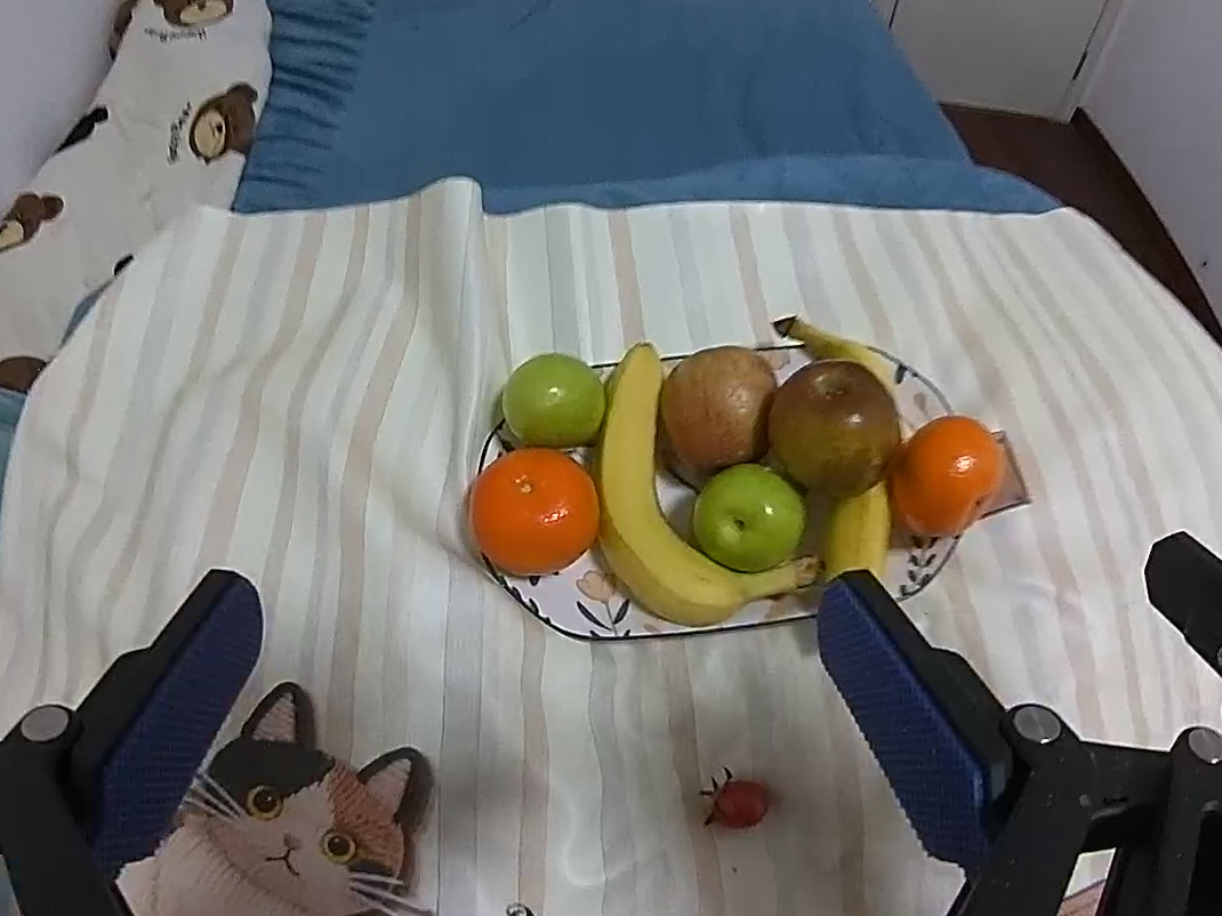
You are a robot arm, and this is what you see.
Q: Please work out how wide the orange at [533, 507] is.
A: approx. 6.2 cm
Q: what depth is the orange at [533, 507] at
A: approx. 32.0 cm
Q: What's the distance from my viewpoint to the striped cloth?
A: approx. 37.4 cm
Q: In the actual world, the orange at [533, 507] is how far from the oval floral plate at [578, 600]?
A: approx. 5.5 cm
